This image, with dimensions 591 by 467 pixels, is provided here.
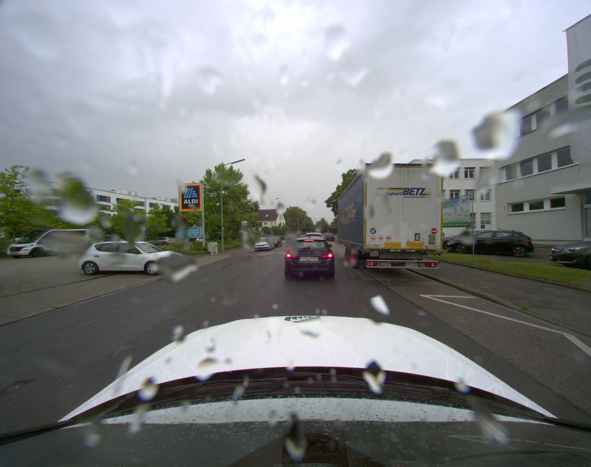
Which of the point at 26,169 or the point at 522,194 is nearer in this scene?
the point at 522,194

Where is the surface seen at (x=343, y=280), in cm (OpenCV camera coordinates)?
(141, 153, 708)

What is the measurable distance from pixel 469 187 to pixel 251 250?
3569 centimetres

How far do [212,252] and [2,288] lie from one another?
11.9m

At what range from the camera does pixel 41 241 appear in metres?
21.0

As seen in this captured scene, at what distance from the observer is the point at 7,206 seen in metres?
20.4

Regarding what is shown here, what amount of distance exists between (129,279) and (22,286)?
9.46 ft

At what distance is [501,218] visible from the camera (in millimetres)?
21406

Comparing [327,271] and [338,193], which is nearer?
[327,271]

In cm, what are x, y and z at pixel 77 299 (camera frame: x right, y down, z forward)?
(-615, 183, 613)

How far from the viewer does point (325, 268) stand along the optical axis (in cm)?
707

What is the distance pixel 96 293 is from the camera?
22.0 feet

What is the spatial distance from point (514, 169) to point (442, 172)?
22155mm

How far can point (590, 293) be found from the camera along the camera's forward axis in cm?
506

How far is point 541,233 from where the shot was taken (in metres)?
17.9

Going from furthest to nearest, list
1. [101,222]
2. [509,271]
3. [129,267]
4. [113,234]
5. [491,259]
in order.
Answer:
[113,234]
[101,222]
[491,259]
[129,267]
[509,271]

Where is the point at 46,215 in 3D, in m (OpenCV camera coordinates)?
(-27.33, -1.82, 23.86)

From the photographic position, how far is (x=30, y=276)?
8954 millimetres

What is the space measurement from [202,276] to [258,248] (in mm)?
14355

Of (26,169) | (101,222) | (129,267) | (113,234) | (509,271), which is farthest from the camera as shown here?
(113,234)

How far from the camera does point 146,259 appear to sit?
31.8 feet

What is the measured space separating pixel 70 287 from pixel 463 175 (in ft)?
148

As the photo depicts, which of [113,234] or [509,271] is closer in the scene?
[509,271]
